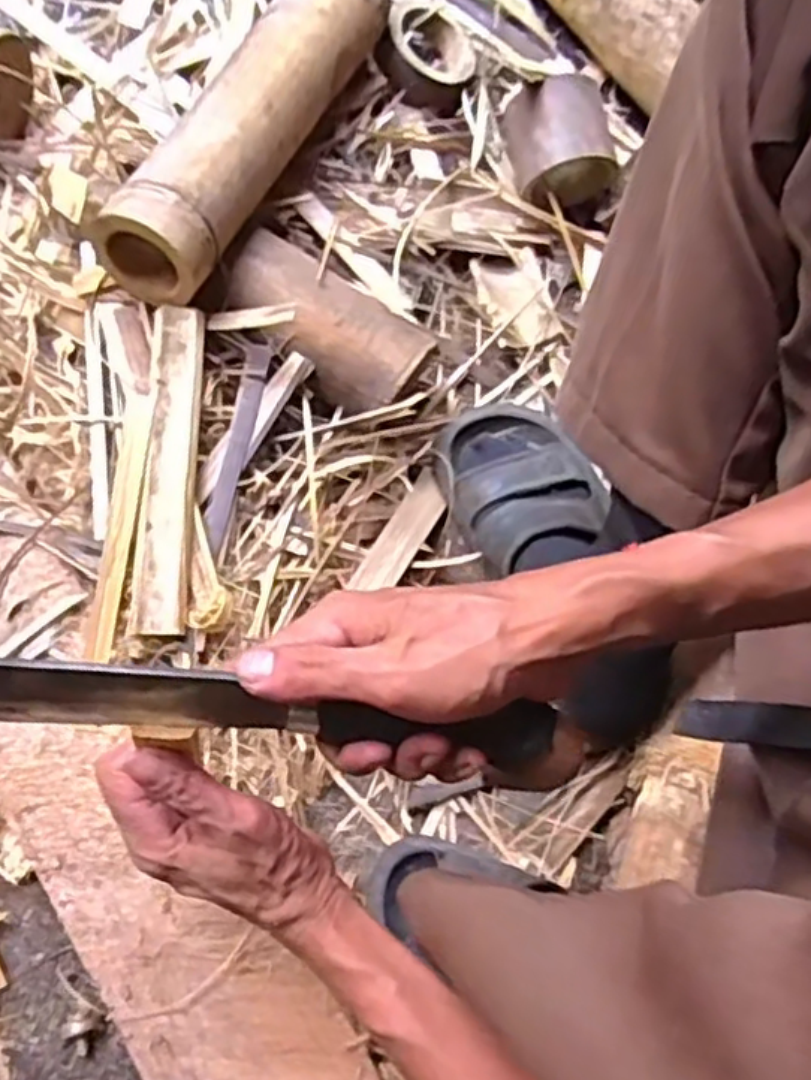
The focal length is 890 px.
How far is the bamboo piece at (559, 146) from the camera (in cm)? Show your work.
Endpoints: (572, 73), (572, 219)
Actual span ≈ 11.6 cm
Span in the image = 219 − 73 = 146 px
Distance = focal length × actual span / span in the image = 890 × 11.6 / 146 = 70.7 cm
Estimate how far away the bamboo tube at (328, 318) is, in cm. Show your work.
Endpoints: (223, 267), (406, 387)
Actual span ≈ 16.4 cm
Span in the image = √((406 − 223)² + (387 − 267)²) = 219 px
Distance = focal length × actual span / span in the image = 890 × 16.4 / 219 = 66.6 cm
